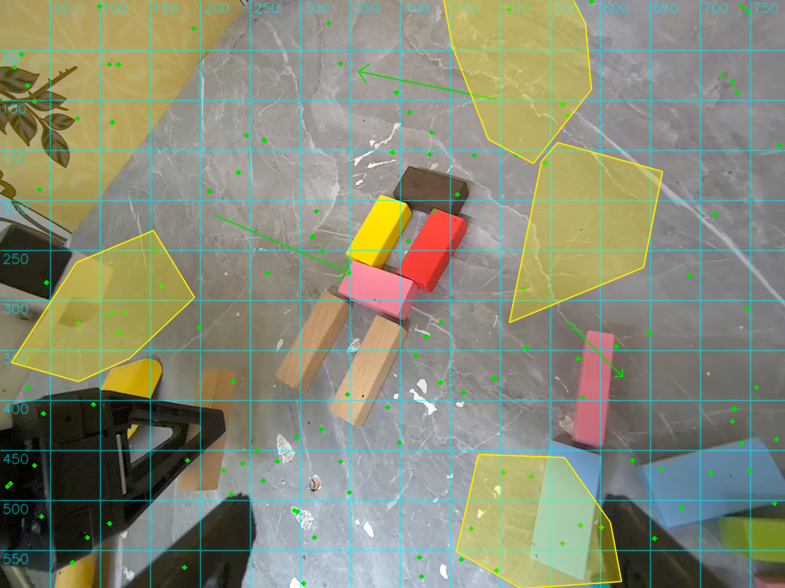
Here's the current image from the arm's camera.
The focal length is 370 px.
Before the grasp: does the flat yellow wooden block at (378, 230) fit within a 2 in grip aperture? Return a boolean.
True

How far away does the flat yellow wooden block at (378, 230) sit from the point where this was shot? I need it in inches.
About 12.2 in.

